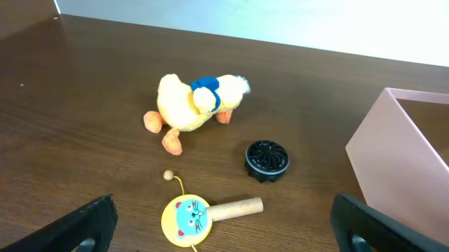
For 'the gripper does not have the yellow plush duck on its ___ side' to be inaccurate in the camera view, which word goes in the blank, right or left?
left
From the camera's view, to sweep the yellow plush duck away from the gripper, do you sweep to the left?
yes
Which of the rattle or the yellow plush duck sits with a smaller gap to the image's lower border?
the rattle
